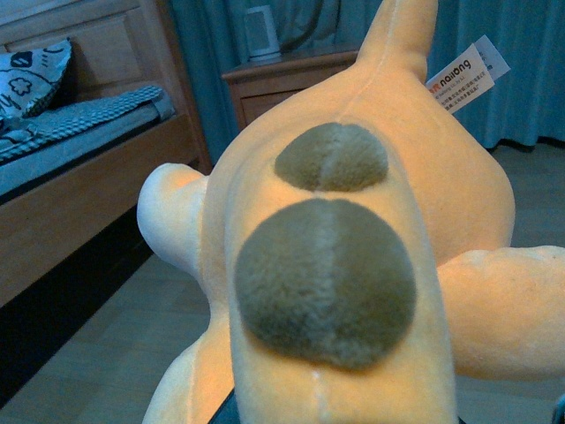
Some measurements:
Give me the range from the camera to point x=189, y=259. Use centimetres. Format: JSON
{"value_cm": 13.7}
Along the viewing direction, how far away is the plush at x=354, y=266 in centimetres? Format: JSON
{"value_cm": 6.4}
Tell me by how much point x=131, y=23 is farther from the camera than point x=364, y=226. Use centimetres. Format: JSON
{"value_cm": 101.2}
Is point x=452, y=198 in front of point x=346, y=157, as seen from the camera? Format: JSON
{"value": false}
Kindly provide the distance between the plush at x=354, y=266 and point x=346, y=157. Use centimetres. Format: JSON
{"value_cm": 2.1}
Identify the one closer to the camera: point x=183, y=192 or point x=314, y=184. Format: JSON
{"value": "point x=314, y=184"}
